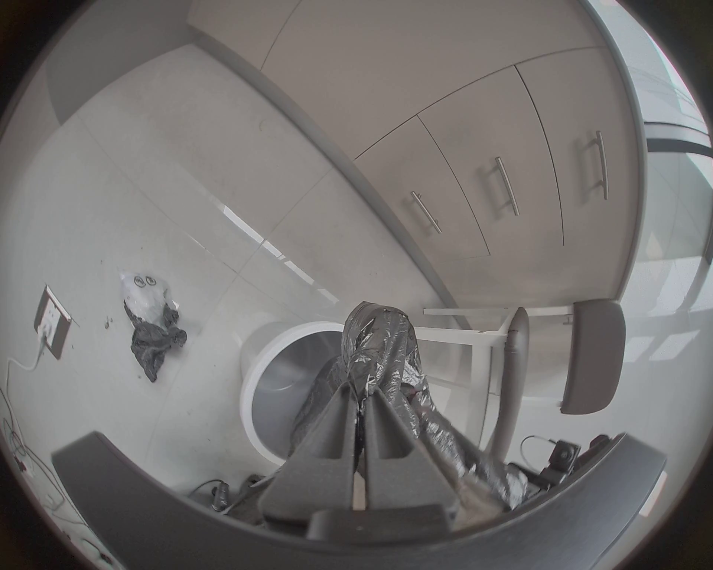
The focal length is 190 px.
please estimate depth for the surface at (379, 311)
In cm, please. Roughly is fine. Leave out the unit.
12
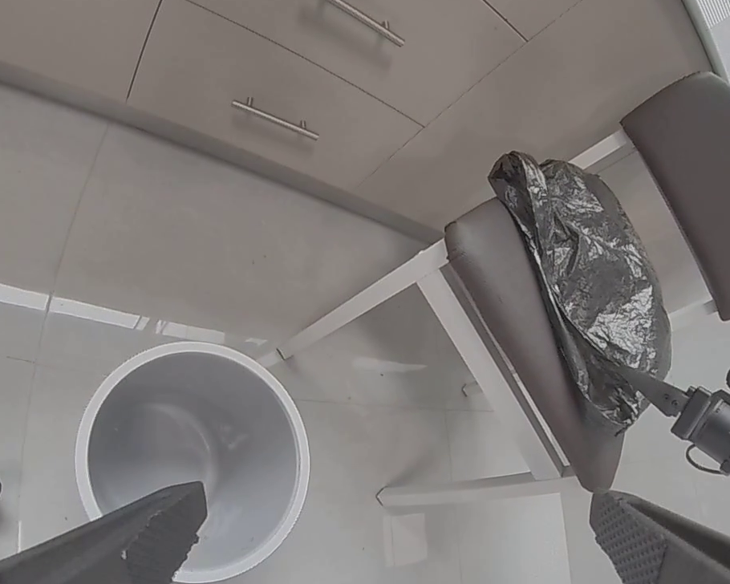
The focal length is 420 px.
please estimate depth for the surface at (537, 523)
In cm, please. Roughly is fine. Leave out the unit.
99
